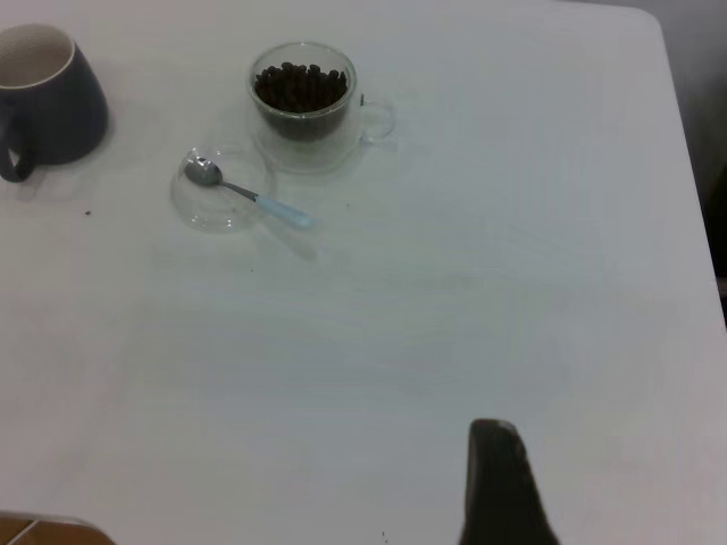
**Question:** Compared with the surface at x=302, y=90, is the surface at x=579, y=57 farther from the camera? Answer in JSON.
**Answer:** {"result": true}

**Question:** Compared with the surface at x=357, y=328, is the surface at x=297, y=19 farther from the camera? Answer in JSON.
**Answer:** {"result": true}

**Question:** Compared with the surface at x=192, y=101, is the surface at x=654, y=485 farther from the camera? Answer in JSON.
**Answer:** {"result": false}

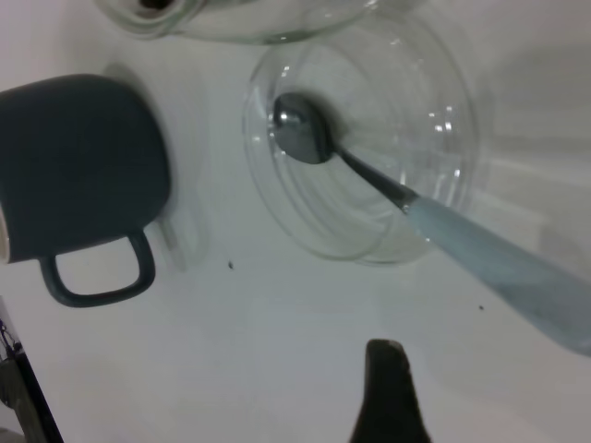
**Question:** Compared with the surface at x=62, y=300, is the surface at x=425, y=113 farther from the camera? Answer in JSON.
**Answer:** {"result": false}

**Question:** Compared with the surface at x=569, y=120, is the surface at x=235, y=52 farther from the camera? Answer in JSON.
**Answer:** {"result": true}

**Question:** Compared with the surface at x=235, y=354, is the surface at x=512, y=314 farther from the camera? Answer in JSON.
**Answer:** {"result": false}

